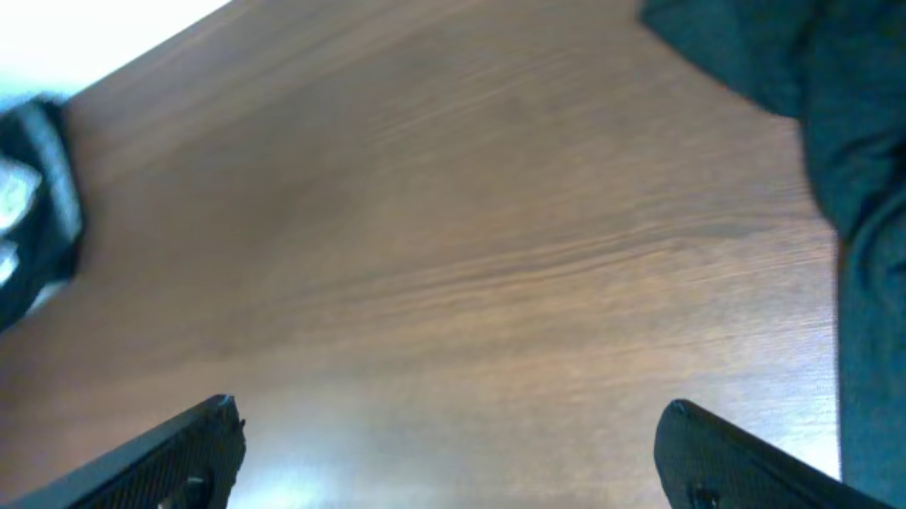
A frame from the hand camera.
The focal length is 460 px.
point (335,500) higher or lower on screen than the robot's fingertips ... lower
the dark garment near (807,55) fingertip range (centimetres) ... 39.4
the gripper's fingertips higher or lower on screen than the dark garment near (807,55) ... lower
